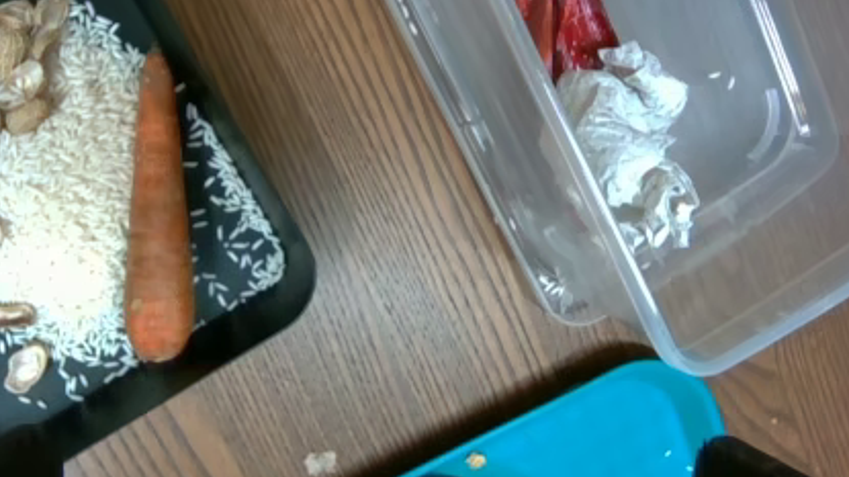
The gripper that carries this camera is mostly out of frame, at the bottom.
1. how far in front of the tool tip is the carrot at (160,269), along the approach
About 0.162 m
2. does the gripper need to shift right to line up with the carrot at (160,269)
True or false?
False
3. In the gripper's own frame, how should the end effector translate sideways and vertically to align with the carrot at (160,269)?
0.087 m to the left, 0.061 m down
